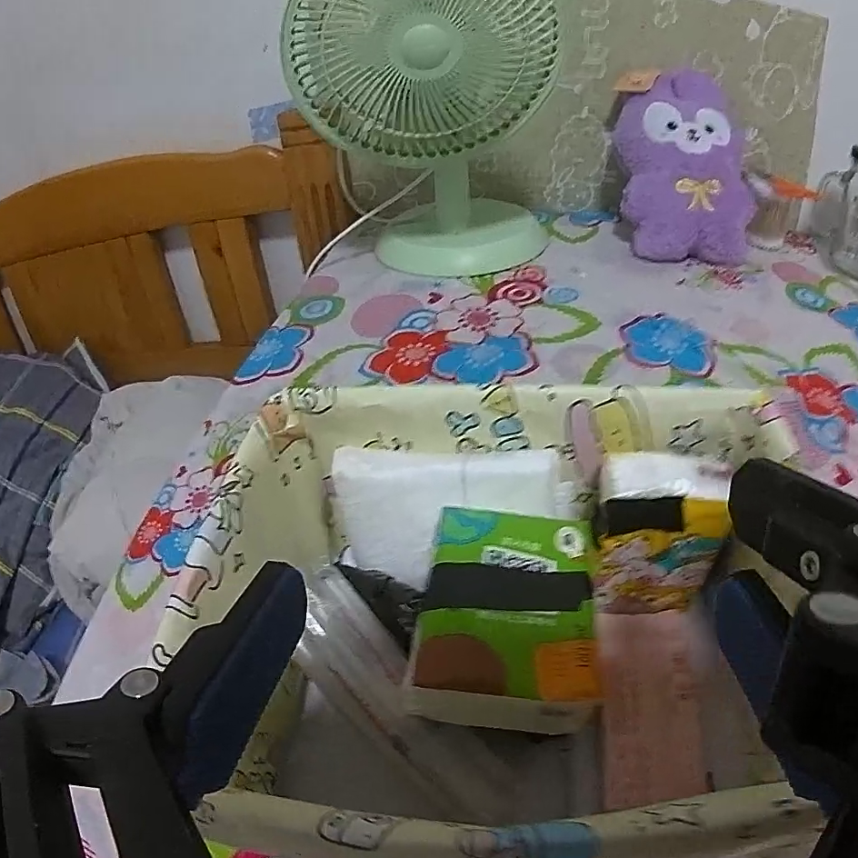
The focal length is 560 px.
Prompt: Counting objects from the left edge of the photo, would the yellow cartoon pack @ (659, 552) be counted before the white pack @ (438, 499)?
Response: no

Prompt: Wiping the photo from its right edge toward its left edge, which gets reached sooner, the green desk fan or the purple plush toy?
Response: the purple plush toy

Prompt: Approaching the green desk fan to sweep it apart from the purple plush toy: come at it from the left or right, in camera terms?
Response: right

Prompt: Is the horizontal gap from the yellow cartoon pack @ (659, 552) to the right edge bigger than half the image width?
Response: no

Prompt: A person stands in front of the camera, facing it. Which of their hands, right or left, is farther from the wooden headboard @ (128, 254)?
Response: left

